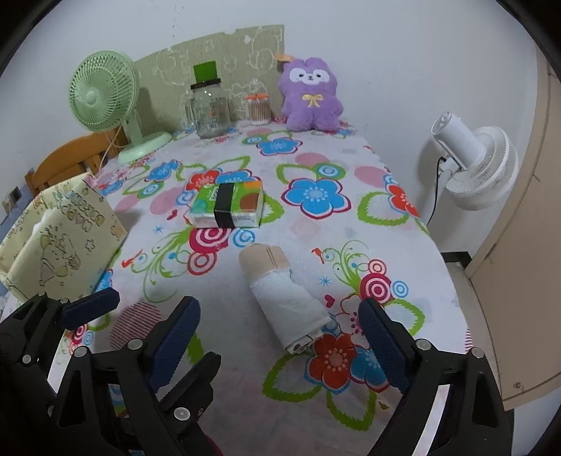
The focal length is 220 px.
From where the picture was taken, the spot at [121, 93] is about 292 mm away.
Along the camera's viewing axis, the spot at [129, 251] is 208 mm out.
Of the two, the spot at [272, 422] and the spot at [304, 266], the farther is the spot at [304, 266].
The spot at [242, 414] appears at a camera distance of 102 mm.
